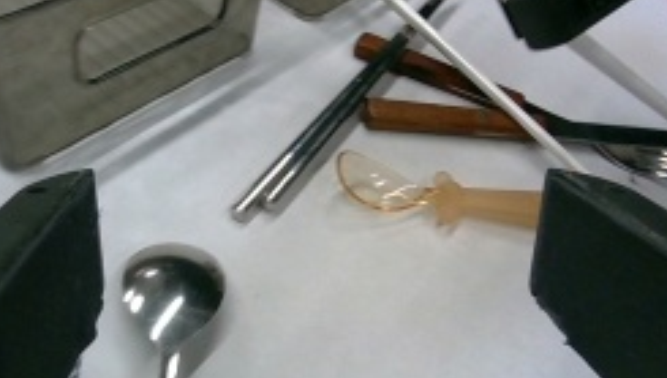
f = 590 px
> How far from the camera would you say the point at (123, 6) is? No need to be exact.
22 centimetres.
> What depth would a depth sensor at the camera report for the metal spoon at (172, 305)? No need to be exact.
20 centimetres.
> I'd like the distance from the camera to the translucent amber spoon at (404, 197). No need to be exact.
27 centimetres.
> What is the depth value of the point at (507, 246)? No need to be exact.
27 centimetres.
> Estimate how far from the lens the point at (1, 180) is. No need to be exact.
23 centimetres.
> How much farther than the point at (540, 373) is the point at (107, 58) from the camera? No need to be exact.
5 centimetres.
